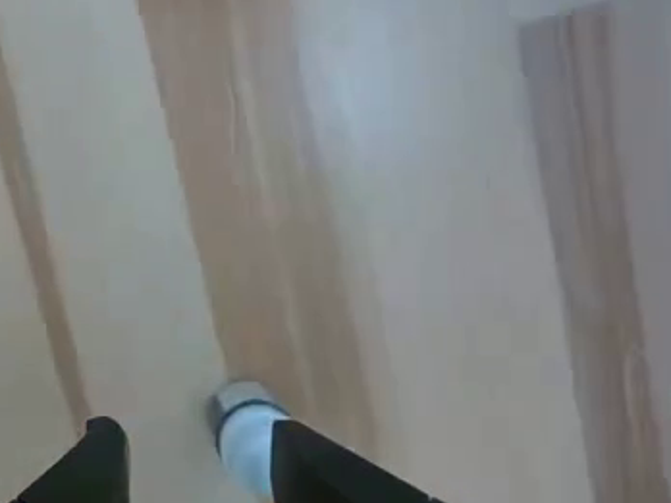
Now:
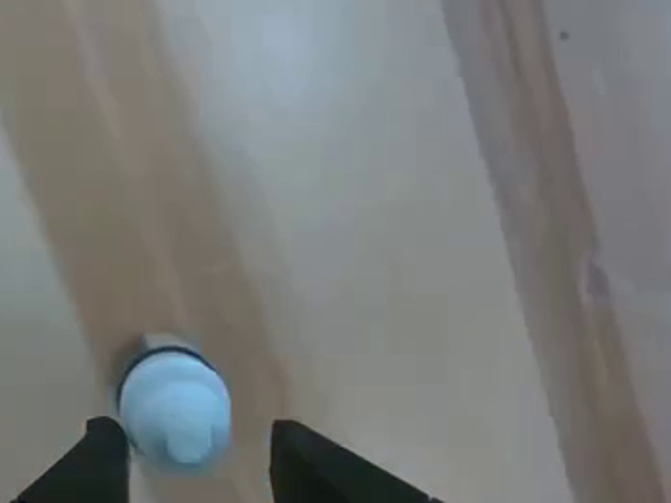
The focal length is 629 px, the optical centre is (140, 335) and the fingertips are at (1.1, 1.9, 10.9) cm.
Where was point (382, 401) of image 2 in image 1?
[445, 440]
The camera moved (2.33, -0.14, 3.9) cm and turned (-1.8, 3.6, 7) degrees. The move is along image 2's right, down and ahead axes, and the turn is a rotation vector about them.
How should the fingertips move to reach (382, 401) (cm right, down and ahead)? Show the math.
Match in image 1: (445, 440)
Lens distortion: small, but the parallax is too slight for a reliable depth
Depth by eye ~ 13.8 cm
Right of the camera = (x - centre x) * depth / focal length = (382 - 140) * 13.8 / 629 = 5.3 cm
Down from the camera = (y - centre y) * depth / focal length = (401 - 335) * 13.8 / 629 = 1.4 cm
From the fingertips = (right, down, depth) - fingertips = (5.3, 1.4, 13.8) - (1.1, 1.9, 10.9) = (4.2, -0.5, 2.9) cm
Between the fingers? no
